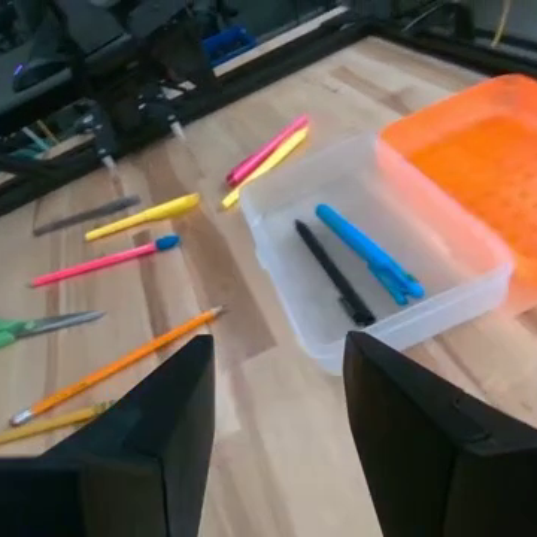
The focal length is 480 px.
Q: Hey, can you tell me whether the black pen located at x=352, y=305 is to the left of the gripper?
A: no
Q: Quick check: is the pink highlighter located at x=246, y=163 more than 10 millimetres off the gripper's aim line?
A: yes
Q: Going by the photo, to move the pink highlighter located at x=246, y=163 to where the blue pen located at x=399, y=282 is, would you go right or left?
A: right
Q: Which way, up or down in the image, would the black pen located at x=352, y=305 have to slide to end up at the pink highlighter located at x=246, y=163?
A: up
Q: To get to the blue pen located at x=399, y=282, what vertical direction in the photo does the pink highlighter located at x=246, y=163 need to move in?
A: down
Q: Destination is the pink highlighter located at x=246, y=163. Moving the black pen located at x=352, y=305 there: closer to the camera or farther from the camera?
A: farther
